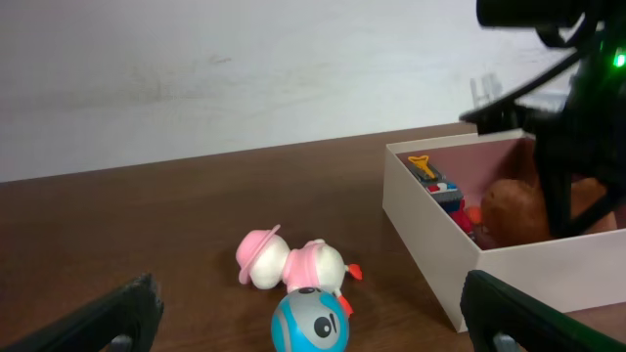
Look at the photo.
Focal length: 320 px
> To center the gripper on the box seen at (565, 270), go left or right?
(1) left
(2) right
2
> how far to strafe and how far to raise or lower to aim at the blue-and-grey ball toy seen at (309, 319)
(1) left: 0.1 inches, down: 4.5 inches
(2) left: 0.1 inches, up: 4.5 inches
1
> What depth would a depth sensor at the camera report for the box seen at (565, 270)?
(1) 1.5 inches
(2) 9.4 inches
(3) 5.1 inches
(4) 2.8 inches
2
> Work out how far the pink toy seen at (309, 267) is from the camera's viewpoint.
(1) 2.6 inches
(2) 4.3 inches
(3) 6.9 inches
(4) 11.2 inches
4
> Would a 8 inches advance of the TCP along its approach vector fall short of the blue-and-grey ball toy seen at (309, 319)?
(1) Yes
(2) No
2
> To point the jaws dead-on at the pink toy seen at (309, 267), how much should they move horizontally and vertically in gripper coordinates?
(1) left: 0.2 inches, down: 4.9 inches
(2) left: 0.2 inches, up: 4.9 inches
1
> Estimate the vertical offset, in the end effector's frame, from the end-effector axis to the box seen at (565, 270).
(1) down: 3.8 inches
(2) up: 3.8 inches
1
